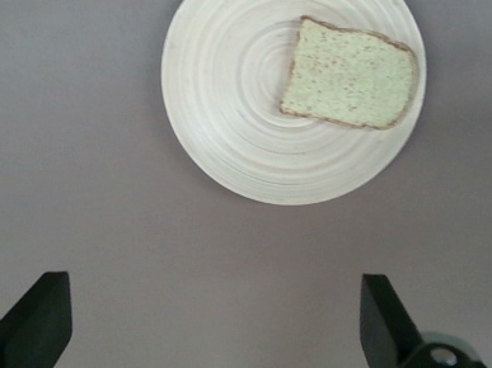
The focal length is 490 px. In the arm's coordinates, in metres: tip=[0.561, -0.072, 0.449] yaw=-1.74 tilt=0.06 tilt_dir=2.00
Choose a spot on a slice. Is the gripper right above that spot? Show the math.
Slice: pixel (354, 76)
Going straight down, the gripper lands at: (256, 123)
Gap right in the picture: about 0.113 m
Gap up in the picture: about 0.056 m
Picture right, in the arm's axes = (cos(yaw), sin(yaw)) = (cos(-1.74), sin(-1.74)) = (-0.168, -0.986)
Picture up, in the arm's axes = (-sin(yaw), cos(yaw)) = (0.986, -0.168)
Move = gap right * picture right + gap up * picture up = 0.113 * (-0.168, -0.986) + 0.056 * (0.986, -0.168) = (0.036, -0.121) m
New position = tip + move = (0.561, -0.072) + (0.036, -0.121) = (0.597, -0.193) m
Length of the move = sqrt(0.036^2 + (-0.121)^2) = 0.126 m
Lined up (within 0.02 m)? 0.126 >= 0.02, so no
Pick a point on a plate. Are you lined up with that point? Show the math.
Plate: pixel (230, 42)
Going straight down, the gripper lands at: (256, 123)
Gap right in the picture: about -0.029 m
Gap up in the picture: about 0.099 m
Picture right, in the arm's axes = (cos(yaw), sin(yaw)) = (cos(-1.74), sin(-1.74)) = (-0.168, -0.986)
Picture up, in the arm's axes = (-sin(yaw), cos(yaw)) = (0.986, -0.168)
Move = gap right * picture right + gap up * picture up = -0.029 * (-0.168, -0.986) + 0.099 * (0.986, -0.168) = (0.102, 0.012) m
New position = tip + move = (0.561, -0.072) + (0.102, 0.012) = (0.663, -0.060) m
Length of the move = sqrt(0.102^2 + 0.012^2) = 0.103 m
Lined up (within 0.02 m)? 0.103 >= 0.02, so no
